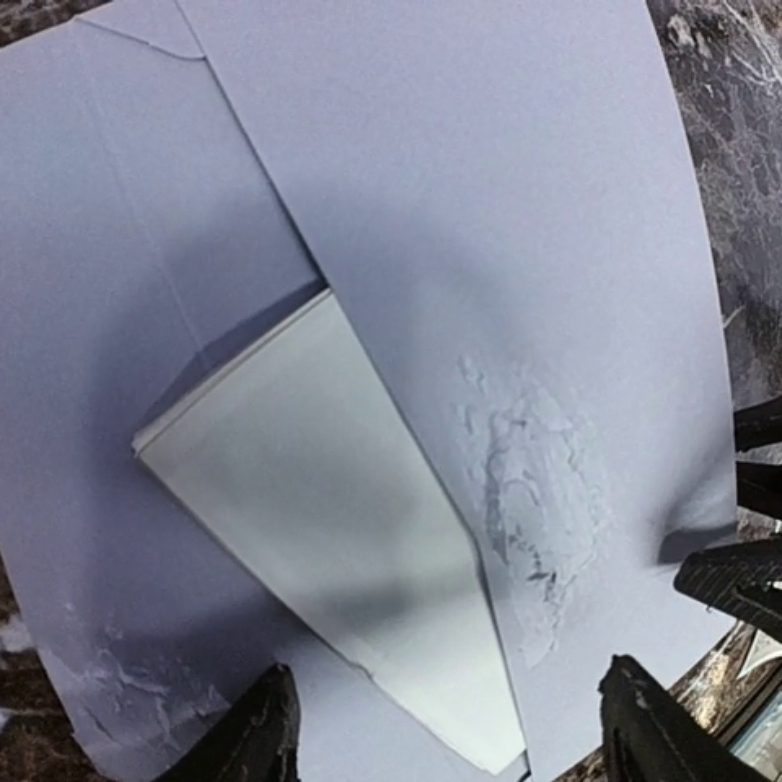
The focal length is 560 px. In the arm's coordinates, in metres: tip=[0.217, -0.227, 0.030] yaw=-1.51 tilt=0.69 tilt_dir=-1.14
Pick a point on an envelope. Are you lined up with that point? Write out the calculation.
Envelope: pixel (171, 170)
Where the gripper would land if lowered straight down: (401, 648)
Offset right in the picture ≈ -0.036 m
Offset up in the picture ≈ 0.088 m
Picture right, in the arm's axes = (cos(yaw), sin(yaw)) = (cos(-1.51), sin(-1.51)) = (0.061, -0.998)
Picture up, in the arm's axes = (-sin(yaw), cos(yaw)) = (0.998, 0.061)
Move = offset right × picture right + offset up × picture up = -0.036 × (0.061, -0.998) + 0.088 × (0.998, 0.061) = (0.086, 0.041) m
Target = tip + move = (0.217, -0.227) + (0.086, 0.041) = (0.303, -0.186) m
Distance to move = √(0.086² + 0.041²) = 0.095 m
Lined up (within 0.02 m)? 0.095 ≥ 0.02, so no
